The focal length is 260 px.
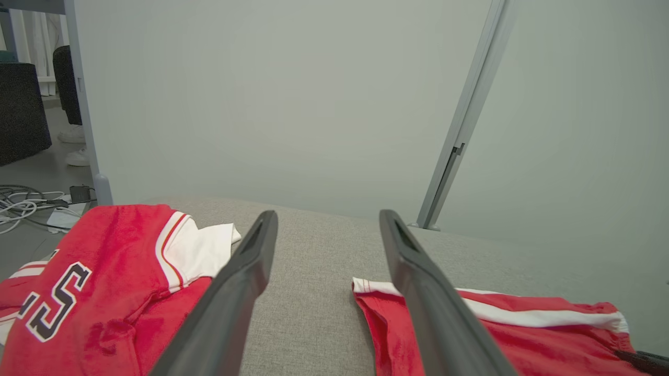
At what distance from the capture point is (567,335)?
24.7 centimetres

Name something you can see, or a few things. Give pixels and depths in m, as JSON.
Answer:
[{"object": "shorts", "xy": [522, 334], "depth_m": 0.237}]

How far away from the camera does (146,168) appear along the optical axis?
0.711m

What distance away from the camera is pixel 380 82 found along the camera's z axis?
0.637m

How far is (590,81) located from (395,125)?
0.515m

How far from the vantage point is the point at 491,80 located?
2.104ft

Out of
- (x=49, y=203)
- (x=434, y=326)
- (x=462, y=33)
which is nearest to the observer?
(x=434, y=326)

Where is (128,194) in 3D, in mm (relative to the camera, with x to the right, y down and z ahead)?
(-605, 32, 741)

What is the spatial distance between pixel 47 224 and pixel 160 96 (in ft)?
2.350

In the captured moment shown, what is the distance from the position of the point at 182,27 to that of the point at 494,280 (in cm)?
79.2

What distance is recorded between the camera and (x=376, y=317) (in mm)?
237

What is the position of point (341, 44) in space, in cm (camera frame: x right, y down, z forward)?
(1.6, -32.6, 60.3)

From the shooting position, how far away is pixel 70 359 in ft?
0.522

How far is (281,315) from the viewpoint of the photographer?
0.245 meters

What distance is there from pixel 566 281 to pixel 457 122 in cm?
42.8

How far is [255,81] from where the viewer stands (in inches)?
24.79

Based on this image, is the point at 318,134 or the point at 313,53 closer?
the point at 313,53

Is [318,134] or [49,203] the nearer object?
[318,134]
